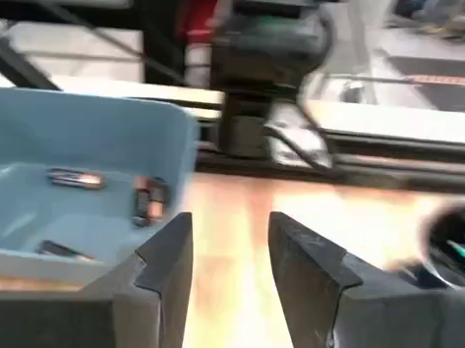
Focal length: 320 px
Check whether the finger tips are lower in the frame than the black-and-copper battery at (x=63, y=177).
yes
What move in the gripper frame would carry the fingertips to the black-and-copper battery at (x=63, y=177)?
left by 0.134 m / down by 0.050 m / forward by 0.174 m
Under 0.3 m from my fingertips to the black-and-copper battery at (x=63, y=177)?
yes
